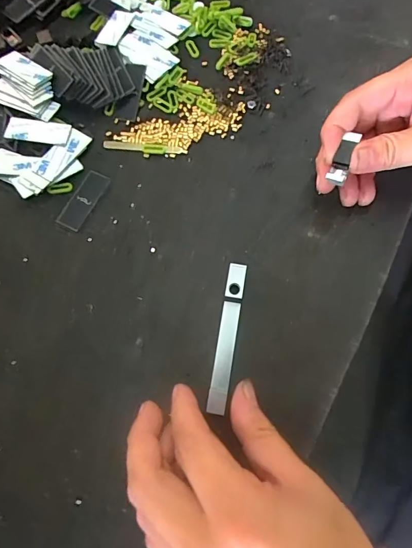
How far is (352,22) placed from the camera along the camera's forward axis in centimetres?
34.3

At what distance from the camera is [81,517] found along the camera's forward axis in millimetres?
249

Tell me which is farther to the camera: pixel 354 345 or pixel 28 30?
pixel 28 30

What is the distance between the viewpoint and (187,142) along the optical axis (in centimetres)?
31.4

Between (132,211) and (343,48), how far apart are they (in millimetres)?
241

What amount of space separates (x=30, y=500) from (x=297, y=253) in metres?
0.239

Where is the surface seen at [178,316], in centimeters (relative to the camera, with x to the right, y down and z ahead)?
(-1.9, 3.0, 27.9)

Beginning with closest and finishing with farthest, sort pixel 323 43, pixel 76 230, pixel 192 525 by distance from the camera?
pixel 192 525 → pixel 76 230 → pixel 323 43

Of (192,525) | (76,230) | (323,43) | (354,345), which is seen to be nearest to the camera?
(192,525)

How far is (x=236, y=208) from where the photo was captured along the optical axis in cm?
29.9

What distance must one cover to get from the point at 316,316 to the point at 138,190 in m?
0.167

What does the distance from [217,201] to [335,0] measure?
0.235m

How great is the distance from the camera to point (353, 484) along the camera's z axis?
1.173ft

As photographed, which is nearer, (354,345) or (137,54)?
(354,345)

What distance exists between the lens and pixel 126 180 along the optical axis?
30.8 cm

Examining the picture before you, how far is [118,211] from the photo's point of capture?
301 millimetres

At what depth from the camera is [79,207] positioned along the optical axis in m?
0.302

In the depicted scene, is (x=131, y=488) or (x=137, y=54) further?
(x=137, y=54)

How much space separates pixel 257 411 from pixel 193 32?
12.78 inches

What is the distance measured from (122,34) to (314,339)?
30.1cm

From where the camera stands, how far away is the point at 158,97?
12.76 inches

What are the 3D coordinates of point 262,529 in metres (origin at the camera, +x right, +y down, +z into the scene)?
(0.025, 0.111, 0.173)

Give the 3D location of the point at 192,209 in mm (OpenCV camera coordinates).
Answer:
(-10, -52, 301)
